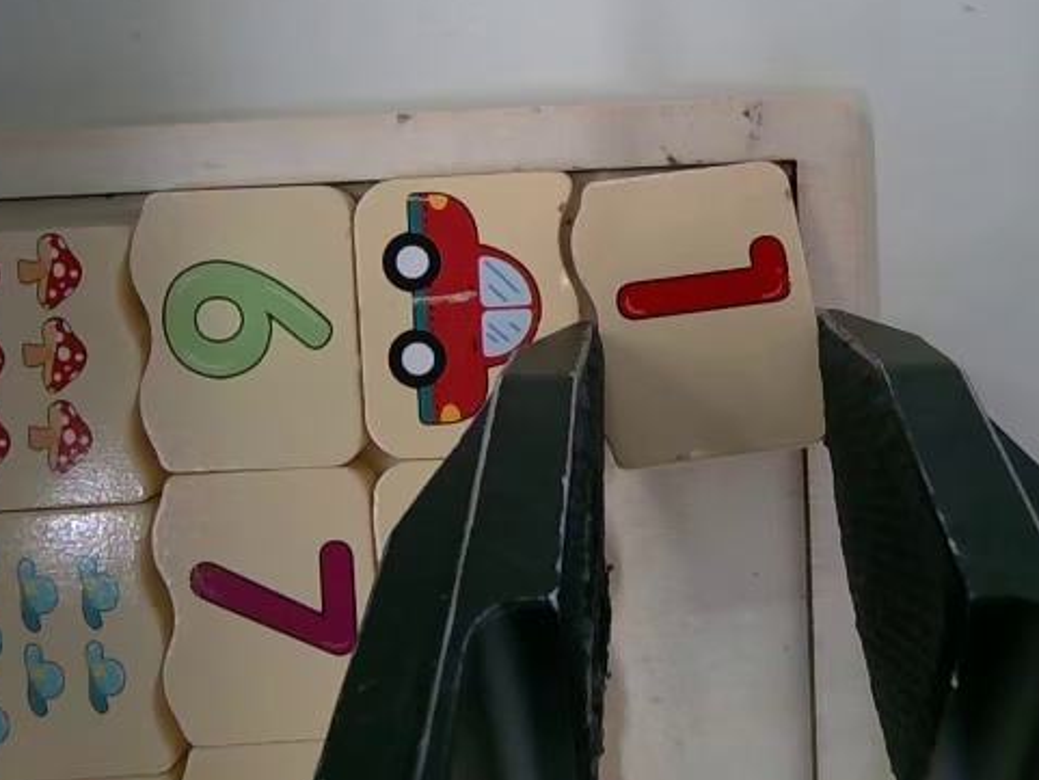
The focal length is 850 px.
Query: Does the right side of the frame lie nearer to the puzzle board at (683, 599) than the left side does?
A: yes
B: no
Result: A
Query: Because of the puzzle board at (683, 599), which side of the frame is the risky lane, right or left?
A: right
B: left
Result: A
